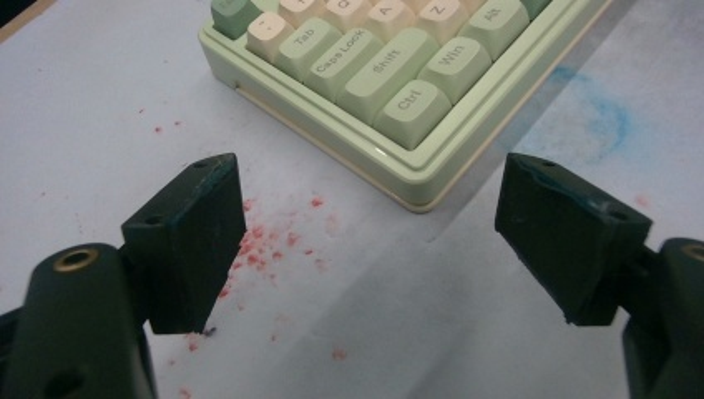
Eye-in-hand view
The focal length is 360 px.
Prompt: What would the ctrl key at (419,105) measure tip to tip? [centimetres]
Response: 2.3 centimetres

Prompt: How wide do my fingers need to spread to hold the ctrl key at (419,105)? [centimetres]
Response: 1.6 centimetres

